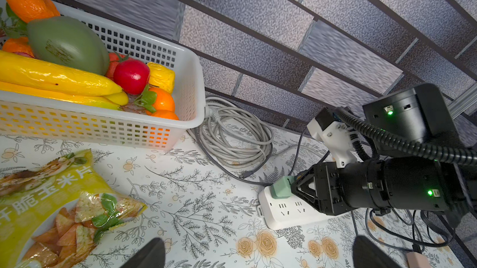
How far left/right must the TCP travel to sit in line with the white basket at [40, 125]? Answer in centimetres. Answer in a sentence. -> With respect to the gripper tips, the lateral displacement of the white basket at [40, 125] is 29.7 centimetres left.
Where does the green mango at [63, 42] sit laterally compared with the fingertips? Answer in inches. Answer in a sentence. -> Laterally, the green mango at [63, 42] lies away from the gripper tips by 11.3 inches left.
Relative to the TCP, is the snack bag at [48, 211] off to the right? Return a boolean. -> false
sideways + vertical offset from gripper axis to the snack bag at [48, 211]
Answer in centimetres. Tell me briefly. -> Shift 22.5 centimetres left and 7.4 centimetres down.
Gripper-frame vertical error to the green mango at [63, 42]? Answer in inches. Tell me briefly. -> Go 3.0 inches up.
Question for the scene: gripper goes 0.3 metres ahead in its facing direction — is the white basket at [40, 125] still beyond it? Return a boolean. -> false
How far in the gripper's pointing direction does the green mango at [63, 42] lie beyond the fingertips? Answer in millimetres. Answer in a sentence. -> Measured along the approach axis, the fingertips are short of the green mango at [63, 42] by 254 millimetres.
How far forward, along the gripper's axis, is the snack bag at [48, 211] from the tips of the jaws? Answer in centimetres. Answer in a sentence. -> For the fingertips to be even with the snack bag at [48, 211], the arm must advance 9.0 centimetres.
